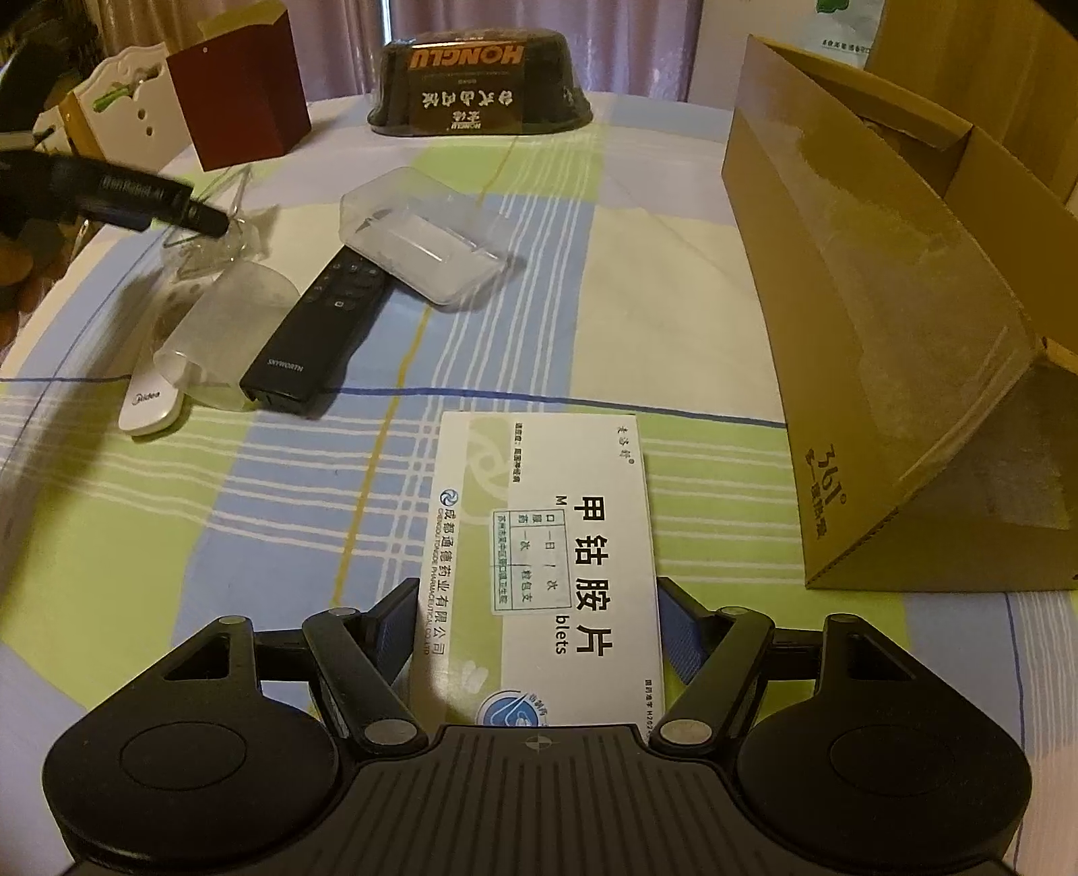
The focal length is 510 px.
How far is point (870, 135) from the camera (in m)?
0.115
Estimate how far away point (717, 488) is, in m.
0.190
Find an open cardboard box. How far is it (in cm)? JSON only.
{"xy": [876, 337], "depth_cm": 12.8}
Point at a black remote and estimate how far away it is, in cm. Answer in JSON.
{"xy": [316, 337], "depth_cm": 21.5}
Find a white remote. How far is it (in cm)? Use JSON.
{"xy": [152, 404], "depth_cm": 19.7}
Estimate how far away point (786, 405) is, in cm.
20.7
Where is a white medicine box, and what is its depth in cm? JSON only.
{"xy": [546, 540], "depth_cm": 13.5}
